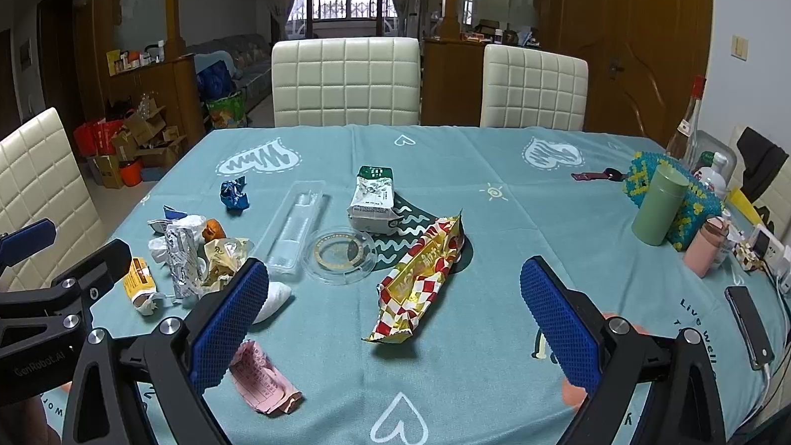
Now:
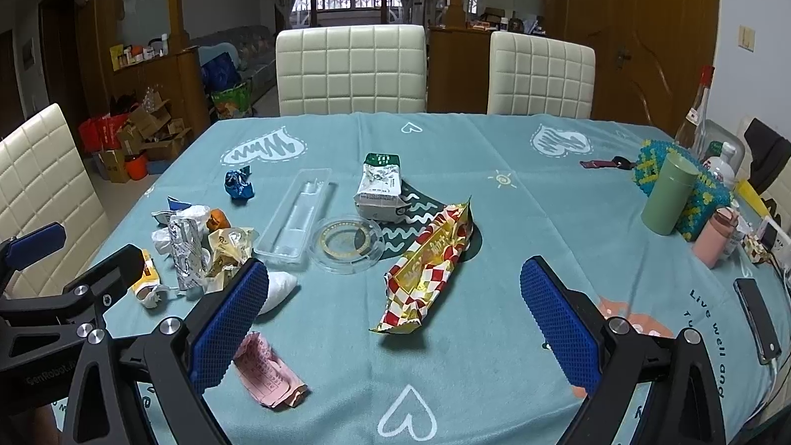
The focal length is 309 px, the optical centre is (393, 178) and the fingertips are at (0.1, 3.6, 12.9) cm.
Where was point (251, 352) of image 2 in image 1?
[246, 361]
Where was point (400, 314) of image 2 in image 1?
[392, 324]
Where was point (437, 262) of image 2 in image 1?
[428, 273]
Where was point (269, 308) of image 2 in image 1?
[264, 317]
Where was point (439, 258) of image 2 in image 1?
[430, 269]
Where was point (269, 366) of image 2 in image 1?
[264, 374]
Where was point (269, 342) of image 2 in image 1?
[263, 350]
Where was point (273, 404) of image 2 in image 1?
[268, 410]
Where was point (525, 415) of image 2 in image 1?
[515, 422]
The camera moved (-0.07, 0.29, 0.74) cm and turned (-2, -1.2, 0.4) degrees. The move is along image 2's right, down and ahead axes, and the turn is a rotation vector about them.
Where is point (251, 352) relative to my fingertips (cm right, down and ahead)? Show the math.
Same point in image 1: (246, 361)
Lens distortion: too large to triangulate
Estimated depth ~ 20.6 cm
Right of the camera ~ -11.8 cm
Down from the camera ~ 14.5 cm
Offset = (right, down, depth) - fingertips = (-11.8, 14.5, 20.6) - (0.1, 3.6, 12.9) = (-11.9, 10.9, 7.7) cm
Would closing now pinch that exact spot? no
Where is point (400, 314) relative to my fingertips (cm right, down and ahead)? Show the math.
Same point in image 1: (392, 324)
Lens distortion: small
Without the rotation = (392, 324) rotated by (2, 1.2, -0.4) degrees = (399, 311)
Parallax in y = 311 - 314 = -3 px, too small to triangulate
Estimated depth ~ 24.5 cm
Right of the camera ~ 0.6 cm
Down from the camera ~ 11.6 cm
Offset = (right, down, depth) - fingertips = (0.6, 11.6, 24.5) - (0.1, 3.6, 12.9) = (0.5, 8.0, 11.6) cm
Would closing now pinch that exact spot? no
